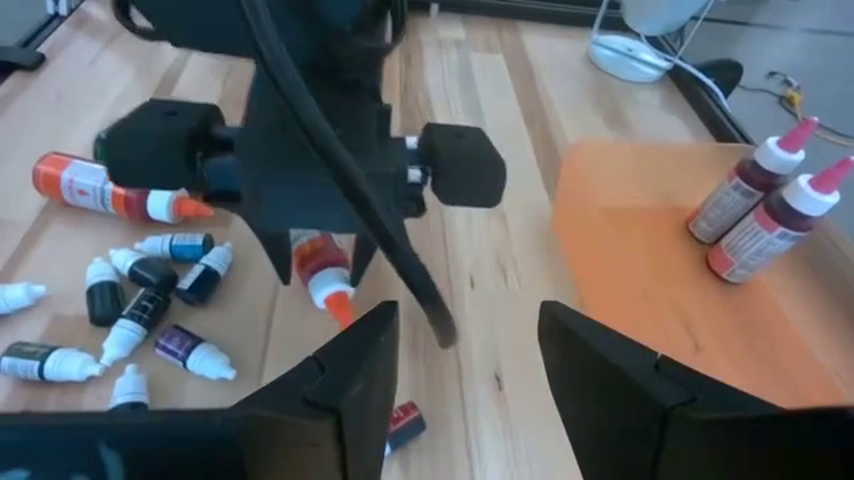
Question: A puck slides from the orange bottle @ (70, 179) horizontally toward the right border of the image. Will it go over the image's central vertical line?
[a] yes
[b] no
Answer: [a] yes

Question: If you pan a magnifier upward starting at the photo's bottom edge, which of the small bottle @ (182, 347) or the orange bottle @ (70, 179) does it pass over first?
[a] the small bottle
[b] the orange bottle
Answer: [a] the small bottle

